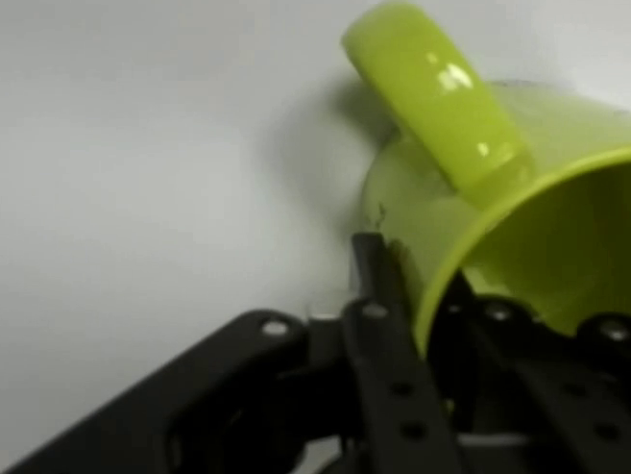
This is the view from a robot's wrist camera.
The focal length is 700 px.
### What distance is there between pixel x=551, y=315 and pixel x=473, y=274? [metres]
0.026 m

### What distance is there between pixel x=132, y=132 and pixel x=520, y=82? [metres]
0.119 m

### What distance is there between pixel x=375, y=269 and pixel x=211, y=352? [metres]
0.047 m

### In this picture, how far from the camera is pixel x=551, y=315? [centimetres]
21.9 cm

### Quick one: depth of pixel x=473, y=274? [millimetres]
223 mm

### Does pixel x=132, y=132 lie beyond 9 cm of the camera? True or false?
true

